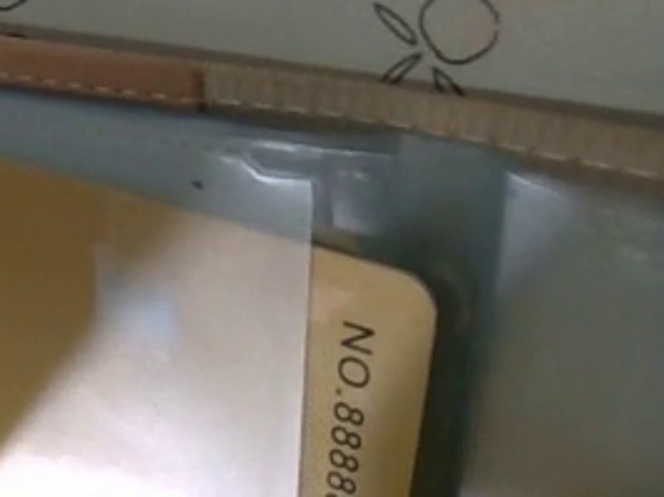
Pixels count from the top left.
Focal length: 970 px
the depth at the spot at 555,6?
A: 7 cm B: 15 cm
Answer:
A
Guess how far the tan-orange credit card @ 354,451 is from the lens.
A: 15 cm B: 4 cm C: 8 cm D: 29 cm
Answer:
C
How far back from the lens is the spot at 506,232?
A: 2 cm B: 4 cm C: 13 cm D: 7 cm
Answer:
D
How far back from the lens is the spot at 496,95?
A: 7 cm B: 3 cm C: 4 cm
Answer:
A
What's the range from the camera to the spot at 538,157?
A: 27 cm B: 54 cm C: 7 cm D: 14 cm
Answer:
C
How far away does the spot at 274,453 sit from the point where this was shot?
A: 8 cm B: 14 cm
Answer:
A
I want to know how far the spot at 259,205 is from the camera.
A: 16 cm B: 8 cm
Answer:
B
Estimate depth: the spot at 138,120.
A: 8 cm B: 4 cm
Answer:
A
